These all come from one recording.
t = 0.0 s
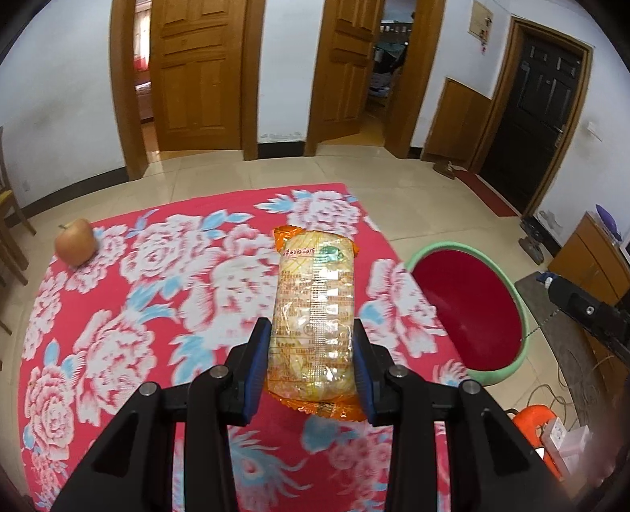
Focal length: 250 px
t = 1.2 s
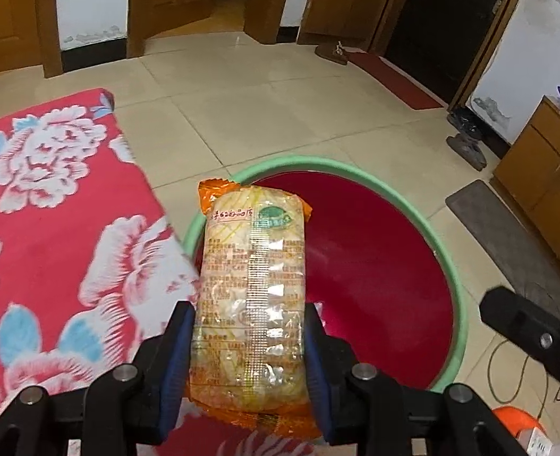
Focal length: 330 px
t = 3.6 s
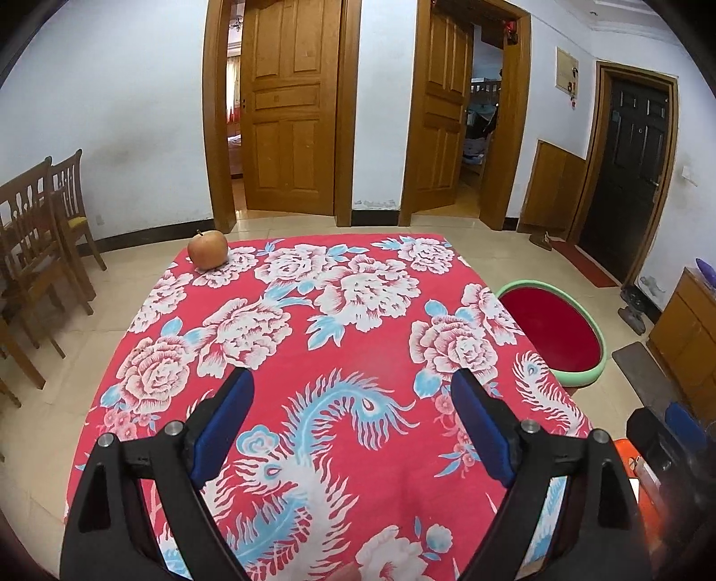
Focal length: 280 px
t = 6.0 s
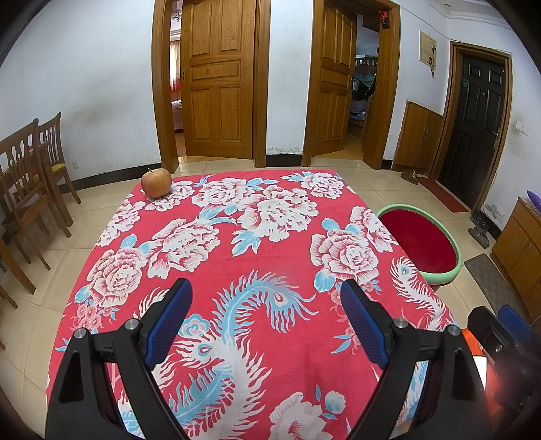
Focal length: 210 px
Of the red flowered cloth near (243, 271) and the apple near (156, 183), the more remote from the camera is the apple.
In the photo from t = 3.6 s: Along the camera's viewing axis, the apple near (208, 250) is 0.39 m out.
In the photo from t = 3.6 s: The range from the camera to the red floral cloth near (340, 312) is 0.35 m.
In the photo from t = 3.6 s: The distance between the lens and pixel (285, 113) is 1.64 m.
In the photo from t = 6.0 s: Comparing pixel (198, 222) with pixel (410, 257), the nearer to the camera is pixel (198, 222).
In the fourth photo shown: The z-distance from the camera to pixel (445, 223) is 1.33 m.
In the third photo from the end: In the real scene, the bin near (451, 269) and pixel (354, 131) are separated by 1.26 m, point to point.
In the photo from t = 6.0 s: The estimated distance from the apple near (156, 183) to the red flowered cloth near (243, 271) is 0.28 m.
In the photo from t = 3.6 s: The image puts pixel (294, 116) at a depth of 1.65 m.
